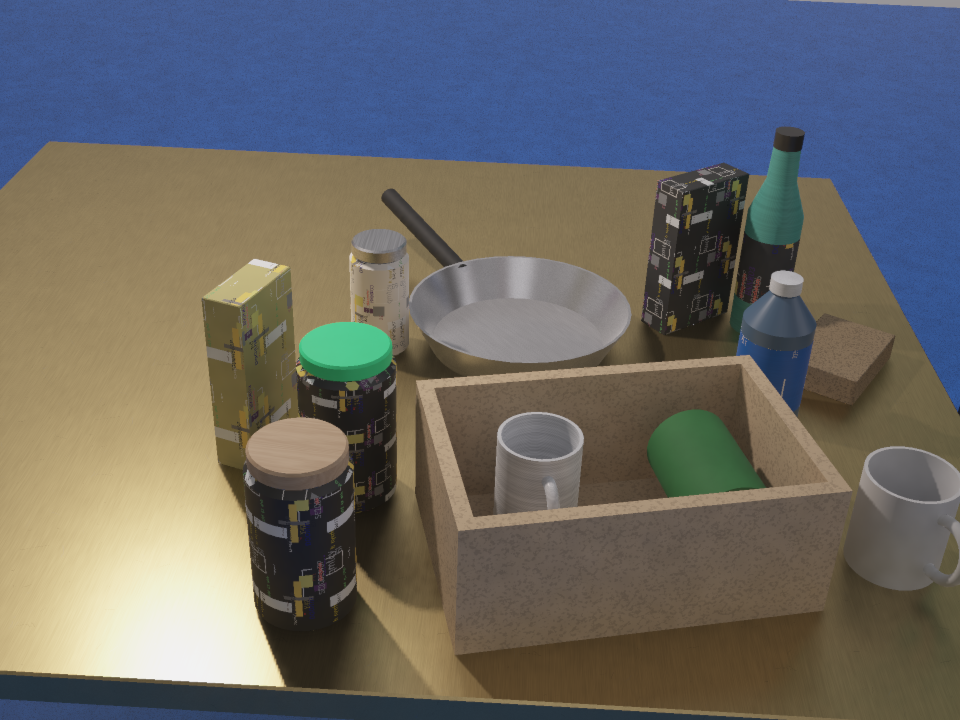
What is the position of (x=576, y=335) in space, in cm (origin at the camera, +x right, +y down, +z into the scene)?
(10.7, -2.7, 130.3)

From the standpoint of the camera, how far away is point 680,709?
85.1cm

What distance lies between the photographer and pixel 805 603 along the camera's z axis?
936 millimetres

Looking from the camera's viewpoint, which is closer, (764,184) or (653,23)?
(764,184)

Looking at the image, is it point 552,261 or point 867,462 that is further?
point 552,261

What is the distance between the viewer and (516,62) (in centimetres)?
427.8

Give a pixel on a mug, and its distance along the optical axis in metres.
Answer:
(902, 526), 0.937 metres

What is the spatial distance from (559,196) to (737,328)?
1.346 feet

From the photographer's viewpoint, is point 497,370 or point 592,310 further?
point 592,310

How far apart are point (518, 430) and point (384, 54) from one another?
3544 millimetres

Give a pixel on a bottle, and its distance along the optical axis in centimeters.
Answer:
(780, 336), 111.3 centimeters

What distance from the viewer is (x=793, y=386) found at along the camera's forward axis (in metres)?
1.145

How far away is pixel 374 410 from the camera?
0.977 metres

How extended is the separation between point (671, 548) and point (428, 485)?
0.208m

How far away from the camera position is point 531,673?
2.874ft

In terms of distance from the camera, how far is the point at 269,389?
1.067 meters

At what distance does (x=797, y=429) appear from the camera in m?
0.950

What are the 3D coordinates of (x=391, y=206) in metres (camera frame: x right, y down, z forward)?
(-0.108, -0.188, 1.442)

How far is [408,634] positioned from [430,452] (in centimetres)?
14.2
